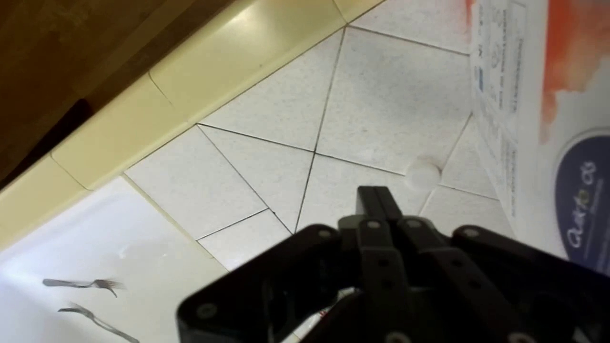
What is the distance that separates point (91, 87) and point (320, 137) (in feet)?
4.603

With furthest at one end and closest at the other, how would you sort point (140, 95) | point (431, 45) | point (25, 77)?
point (25, 77)
point (140, 95)
point (431, 45)

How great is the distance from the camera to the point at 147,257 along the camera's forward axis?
2.323 ft

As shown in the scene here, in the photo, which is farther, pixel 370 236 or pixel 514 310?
pixel 370 236

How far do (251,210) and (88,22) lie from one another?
1.243 m

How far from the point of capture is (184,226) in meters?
0.387

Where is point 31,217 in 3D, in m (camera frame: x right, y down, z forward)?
(-0.318, 0.051, 0.402)

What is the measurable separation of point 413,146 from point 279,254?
210 millimetres

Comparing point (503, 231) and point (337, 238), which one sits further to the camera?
point (503, 231)

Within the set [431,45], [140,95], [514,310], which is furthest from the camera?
[140,95]

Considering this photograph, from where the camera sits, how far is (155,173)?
0.348 metres

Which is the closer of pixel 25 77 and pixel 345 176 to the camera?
pixel 345 176

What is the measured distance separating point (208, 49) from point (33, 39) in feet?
4.736

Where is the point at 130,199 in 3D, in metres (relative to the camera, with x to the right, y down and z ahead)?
(-0.308, 0.046, 0.609)

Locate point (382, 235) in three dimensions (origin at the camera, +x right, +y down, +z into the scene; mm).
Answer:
(26, 21, 120)

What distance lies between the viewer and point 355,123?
0.936ft

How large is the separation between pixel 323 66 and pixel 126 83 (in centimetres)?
131.1

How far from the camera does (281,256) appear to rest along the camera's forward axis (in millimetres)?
107

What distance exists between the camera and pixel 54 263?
2.519 feet

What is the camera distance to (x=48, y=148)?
1366 millimetres

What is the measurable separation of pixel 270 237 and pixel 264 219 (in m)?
0.027

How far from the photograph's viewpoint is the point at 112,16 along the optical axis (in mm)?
1191

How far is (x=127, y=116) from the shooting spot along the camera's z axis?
307 millimetres
